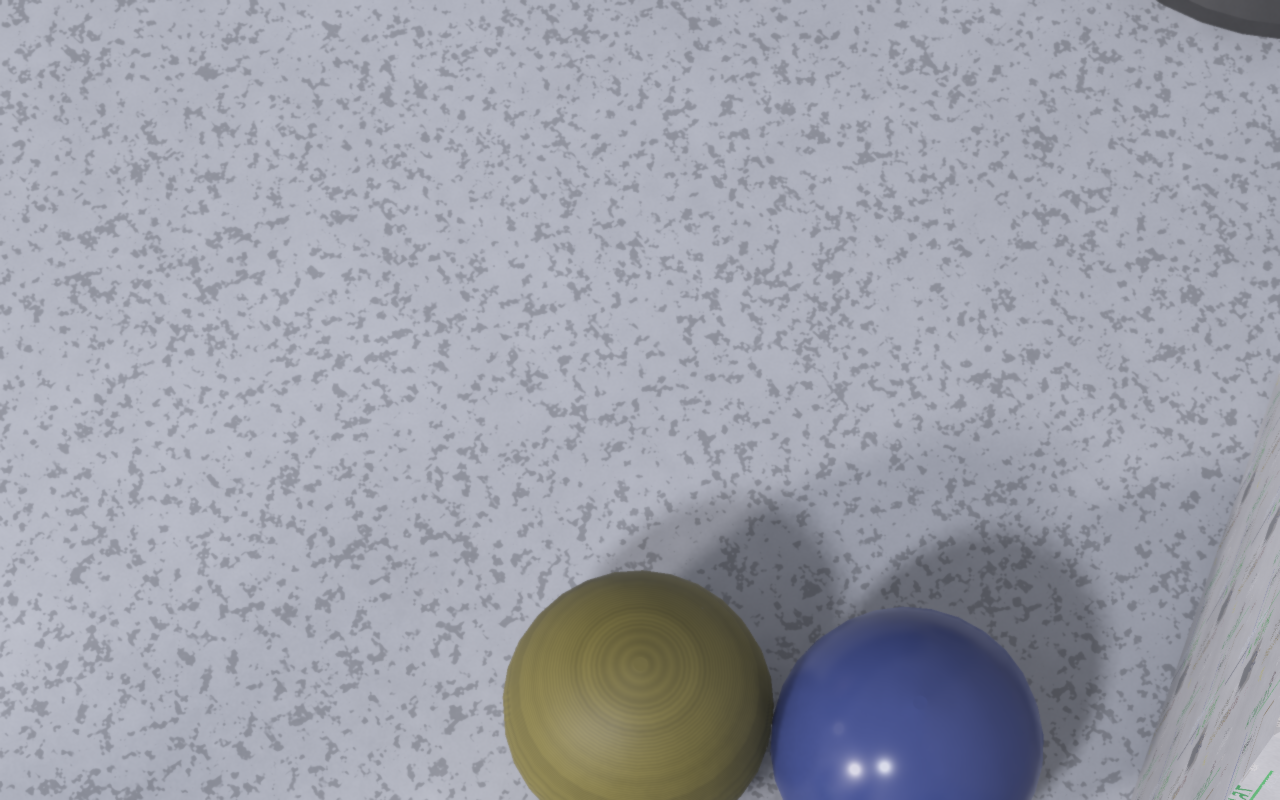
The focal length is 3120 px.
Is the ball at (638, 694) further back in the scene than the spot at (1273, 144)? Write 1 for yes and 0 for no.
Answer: 0
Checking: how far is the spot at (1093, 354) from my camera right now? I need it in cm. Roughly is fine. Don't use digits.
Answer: Eighty-four centimetres
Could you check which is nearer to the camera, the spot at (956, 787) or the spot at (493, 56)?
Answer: The spot at (956, 787)
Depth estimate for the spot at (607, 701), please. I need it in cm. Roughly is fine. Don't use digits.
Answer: Seventy-three centimetres
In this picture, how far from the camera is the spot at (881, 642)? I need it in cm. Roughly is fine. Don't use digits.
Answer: Seventy-five centimetres
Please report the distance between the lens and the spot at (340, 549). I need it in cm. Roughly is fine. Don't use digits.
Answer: Eighty-two centimetres
